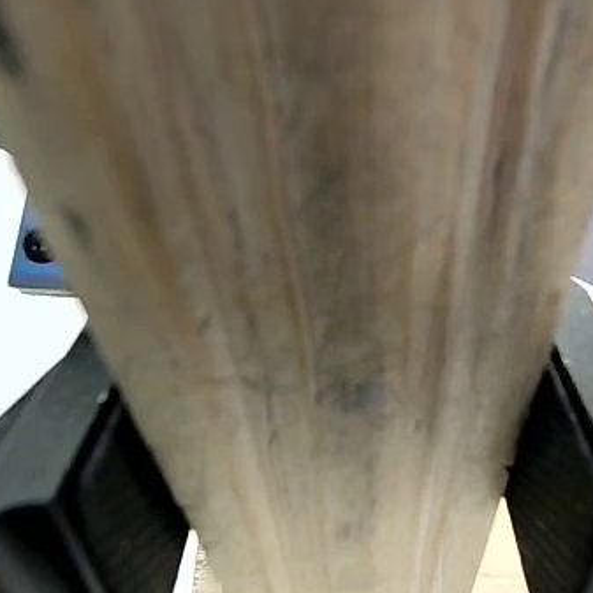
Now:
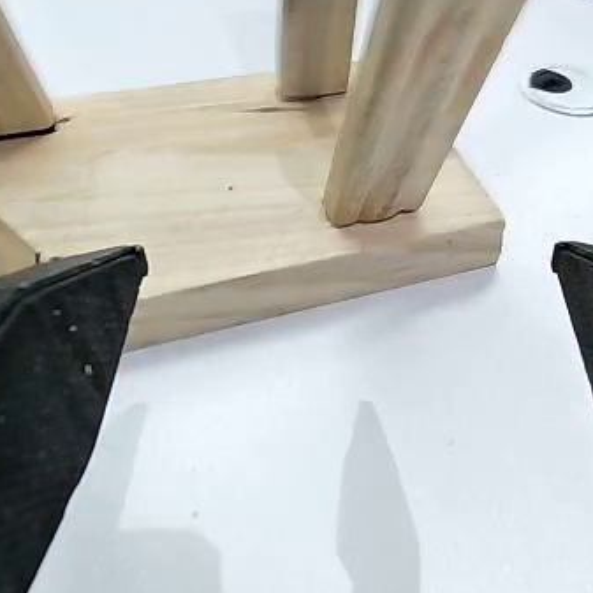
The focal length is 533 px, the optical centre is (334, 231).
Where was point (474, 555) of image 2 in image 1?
out of view
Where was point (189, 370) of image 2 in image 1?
out of view
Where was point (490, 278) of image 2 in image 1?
out of view
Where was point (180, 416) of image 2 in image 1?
out of view
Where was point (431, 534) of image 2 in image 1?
out of view
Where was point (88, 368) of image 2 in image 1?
on the gripper
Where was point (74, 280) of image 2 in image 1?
on the gripper
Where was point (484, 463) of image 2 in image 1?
out of view
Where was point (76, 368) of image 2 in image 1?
on the gripper
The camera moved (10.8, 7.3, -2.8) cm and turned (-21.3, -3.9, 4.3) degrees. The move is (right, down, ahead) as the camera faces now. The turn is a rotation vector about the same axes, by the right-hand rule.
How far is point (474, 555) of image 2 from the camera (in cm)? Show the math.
In image 1: out of view, so can't triangulate
Estimated depth ≈ 14.8 cm
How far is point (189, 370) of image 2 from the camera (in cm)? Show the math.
In image 1: out of view, so can't triangulate
Estimated depth ≈ 18.6 cm
